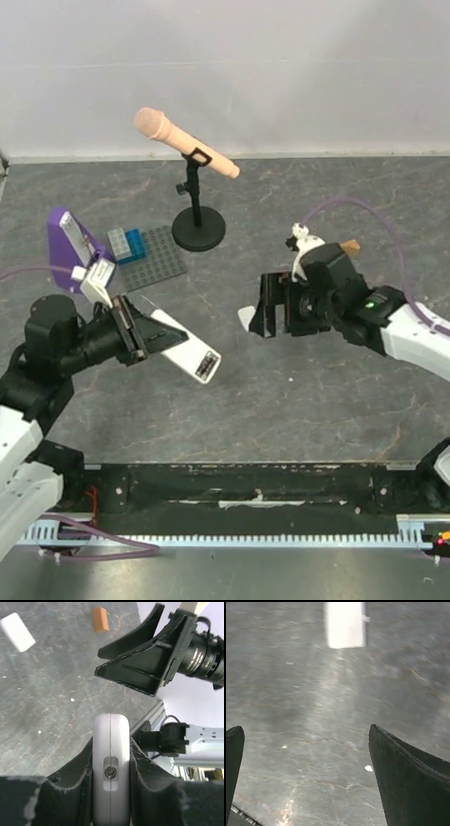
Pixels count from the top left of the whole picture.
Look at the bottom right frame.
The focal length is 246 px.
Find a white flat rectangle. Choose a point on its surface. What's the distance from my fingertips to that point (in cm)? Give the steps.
Where the fingertips would meet: pixel (305, 731), depth ≈ 14.9 cm
White flat rectangle: pixel (345, 618), depth ≈ 22.8 cm
Forward = object depth - fingertip depth = 22.8 - 14.9 = 7.9 cm
Right of the fingertips ≈ 3.7 cm
Down from the fingertips ≈ -9.6 cm
Straight-line distance = √(forward² + right² + down²) = √(7.9² + 3.7² + (-9.6)²) = 13.0 cm
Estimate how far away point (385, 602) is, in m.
0.214
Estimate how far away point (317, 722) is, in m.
0.264
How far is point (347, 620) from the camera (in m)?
0.227
